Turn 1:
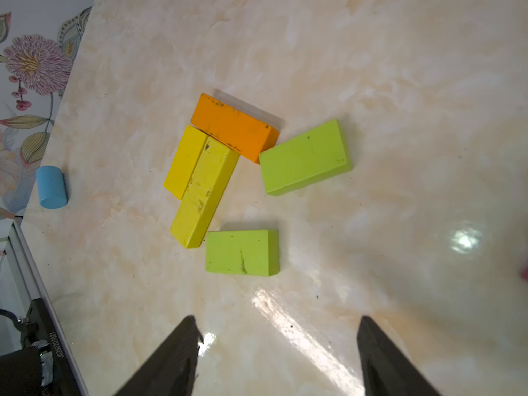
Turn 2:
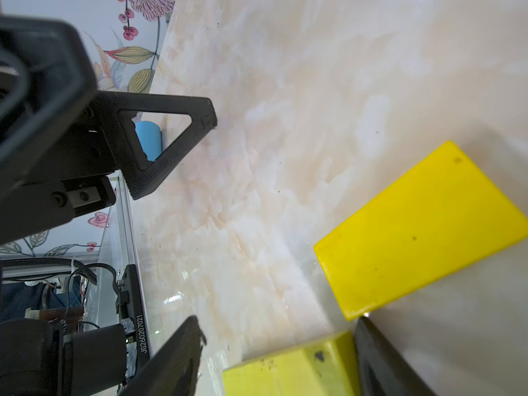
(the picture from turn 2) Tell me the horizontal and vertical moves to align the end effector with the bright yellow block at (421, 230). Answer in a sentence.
That's 41 mm to the right and 49 mm up.
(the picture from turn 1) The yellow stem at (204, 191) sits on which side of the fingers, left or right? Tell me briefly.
Left for the yellow stem at (204, 191).
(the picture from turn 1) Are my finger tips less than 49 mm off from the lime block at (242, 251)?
no
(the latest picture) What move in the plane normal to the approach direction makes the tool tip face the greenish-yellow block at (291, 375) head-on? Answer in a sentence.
That's 3 mm to the right and 20 mm down.
